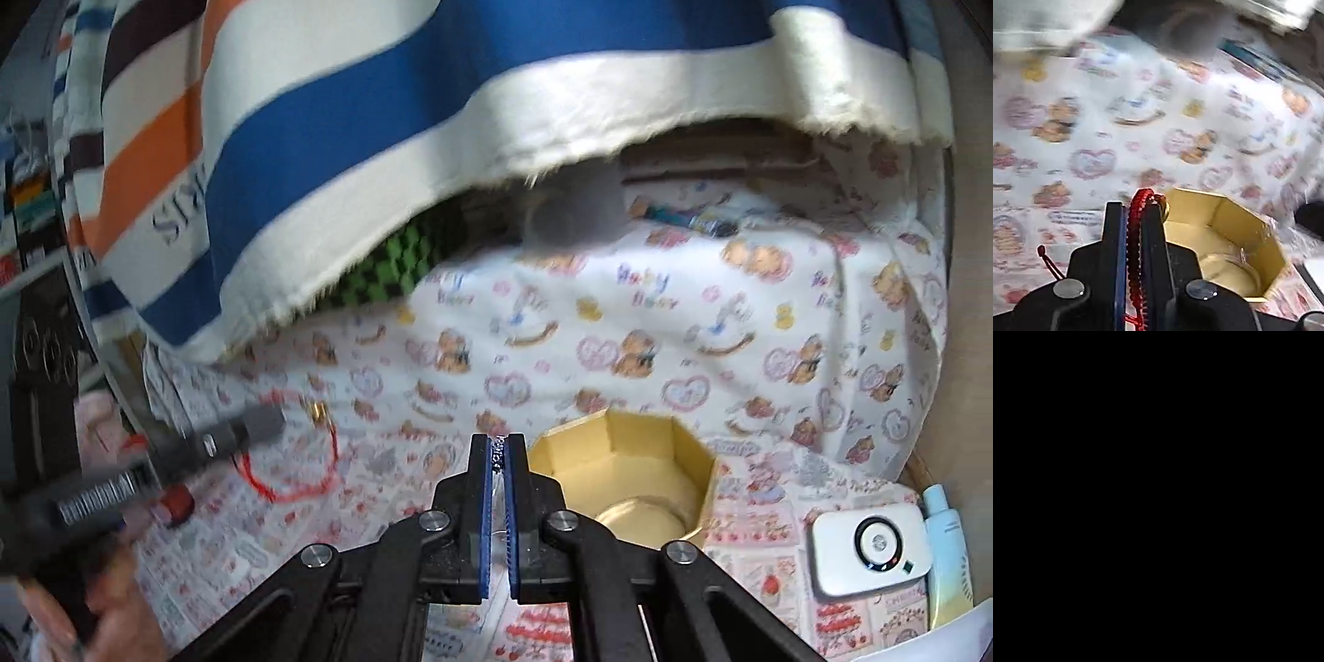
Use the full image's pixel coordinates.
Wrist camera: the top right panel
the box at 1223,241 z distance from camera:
349 mm.
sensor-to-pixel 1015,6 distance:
121 mm.
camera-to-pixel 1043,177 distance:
284 mm.
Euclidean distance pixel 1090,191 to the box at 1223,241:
132 mm.
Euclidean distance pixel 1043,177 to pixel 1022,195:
26 mm.
